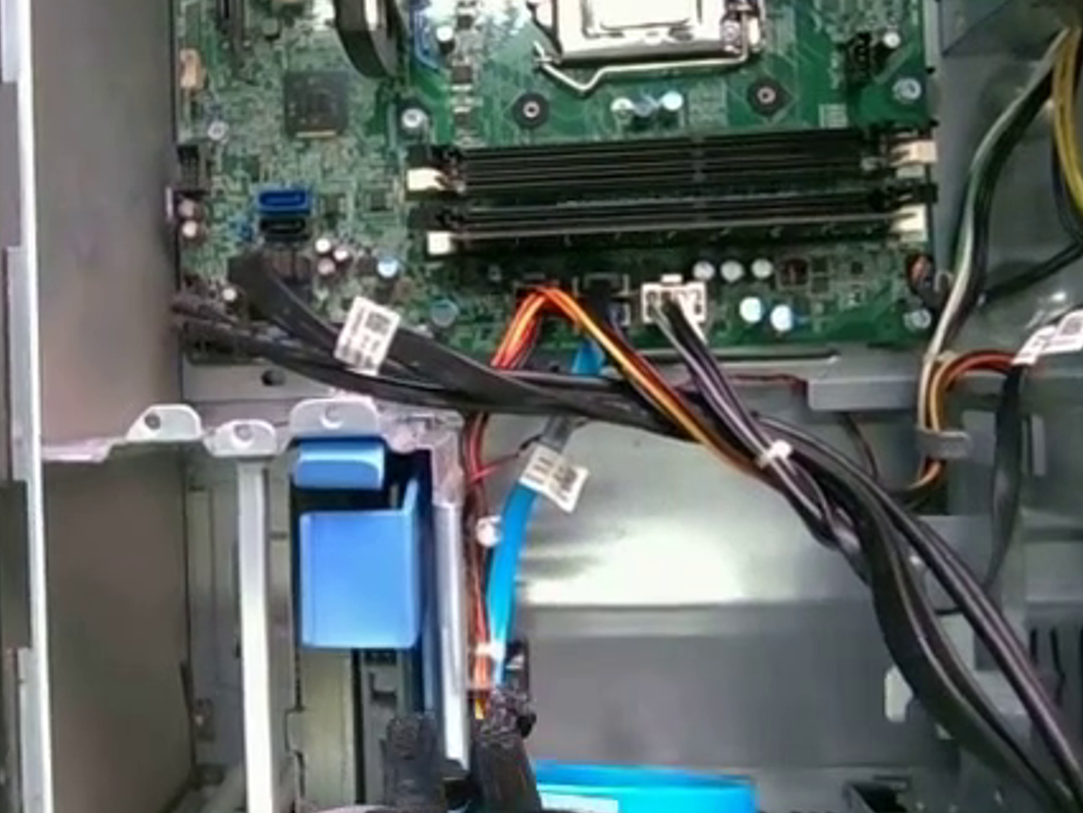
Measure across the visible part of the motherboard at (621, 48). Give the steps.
Actual size ≈ 24.6 cm
Edges: (176, 48), (924, 48)
Size in the image = 924 - 176 = 748 px
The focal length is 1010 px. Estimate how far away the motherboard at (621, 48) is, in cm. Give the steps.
Depth = focal length · actual size / size in the image = 1010 · 24.6 / 748 = 33.2 cm
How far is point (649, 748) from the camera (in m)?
0.34
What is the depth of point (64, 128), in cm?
25.2
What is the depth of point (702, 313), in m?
0.30
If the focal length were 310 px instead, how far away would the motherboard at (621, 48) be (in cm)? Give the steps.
Depth = focal length · actual size / size in the image = 310 · 24.6 / 748 = 10.2 cm
